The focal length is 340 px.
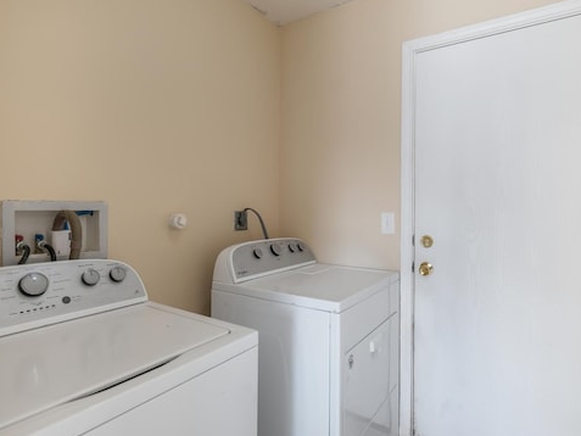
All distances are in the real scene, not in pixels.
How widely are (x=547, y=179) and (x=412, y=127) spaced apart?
2.14 feet

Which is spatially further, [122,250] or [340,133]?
[340,133]

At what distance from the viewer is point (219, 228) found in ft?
5.90

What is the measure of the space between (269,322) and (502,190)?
121 cm

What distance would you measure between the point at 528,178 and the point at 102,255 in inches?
71.4

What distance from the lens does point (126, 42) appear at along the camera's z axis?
1378 mm

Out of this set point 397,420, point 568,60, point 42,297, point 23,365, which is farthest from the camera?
point 397,420

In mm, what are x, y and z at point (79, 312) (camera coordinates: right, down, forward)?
(-652, 293, 1064)

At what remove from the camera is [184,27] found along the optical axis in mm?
1604

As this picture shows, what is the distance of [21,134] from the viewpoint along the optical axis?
113cm

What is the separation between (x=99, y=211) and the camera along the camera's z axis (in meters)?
1.31

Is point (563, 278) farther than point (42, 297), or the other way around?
point (563, 278)

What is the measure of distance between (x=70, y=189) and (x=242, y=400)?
954mm

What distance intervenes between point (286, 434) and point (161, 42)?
1.74 meters

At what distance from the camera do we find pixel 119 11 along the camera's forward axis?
53.5 inches

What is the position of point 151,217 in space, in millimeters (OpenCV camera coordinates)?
(-603, -3, 1480)

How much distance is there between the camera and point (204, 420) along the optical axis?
0.81m

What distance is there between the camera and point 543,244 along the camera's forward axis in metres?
1.44

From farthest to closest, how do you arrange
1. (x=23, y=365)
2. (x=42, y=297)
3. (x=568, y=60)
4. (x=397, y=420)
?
(x=397, y=420) > (x=568, y=60) > (x=42, y=297) > (x=23, y=365)

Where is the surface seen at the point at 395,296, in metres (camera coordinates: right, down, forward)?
(0.55, 0.41, 1.74)

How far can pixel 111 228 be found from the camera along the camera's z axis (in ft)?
4.42

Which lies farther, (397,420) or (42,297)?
(397,420)

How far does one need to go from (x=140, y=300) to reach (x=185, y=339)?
0.42 meters
